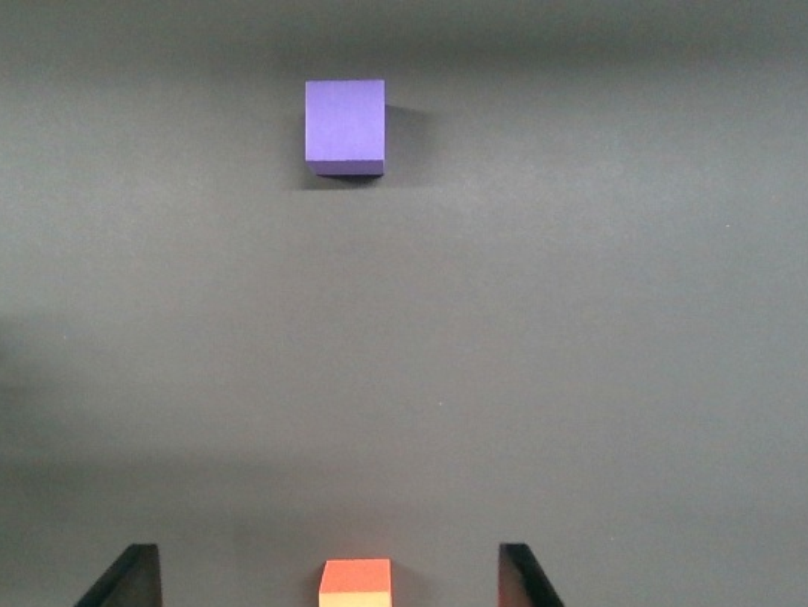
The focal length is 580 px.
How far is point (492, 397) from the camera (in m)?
0.52
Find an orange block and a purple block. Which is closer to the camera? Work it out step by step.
Orange block: at (357, 585), depth: about 50.9 cm
Purple block: at (343, 108), depth: about 44.9 cm
Comparison: 44.9 < 50.9
Closer to the camera: purple block
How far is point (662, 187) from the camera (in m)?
0.49
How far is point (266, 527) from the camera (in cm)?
55.1
